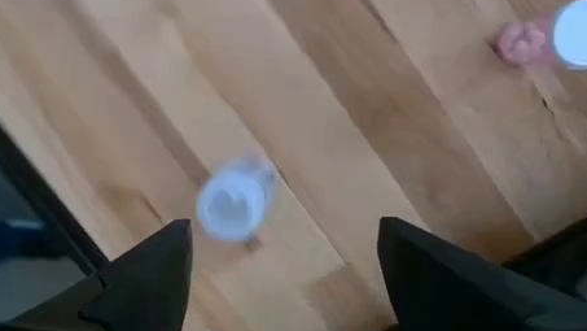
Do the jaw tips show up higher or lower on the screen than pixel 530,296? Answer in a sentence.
In the picture, the jaw tips appear higher than pixel 530,296.

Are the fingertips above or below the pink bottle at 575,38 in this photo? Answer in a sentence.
In the photo, the fingertips are below the pink bottle at 575,38.

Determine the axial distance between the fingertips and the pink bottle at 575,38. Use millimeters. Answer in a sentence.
Moving straight along its axis, the tool tip reaches the level of the pink bottle at 575,38 after 73 mm.

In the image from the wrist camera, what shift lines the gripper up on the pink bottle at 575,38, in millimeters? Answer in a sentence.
Centering the claw on the pink bottle at 575,38 means moving it 115 mm to the right and 44 mm up.

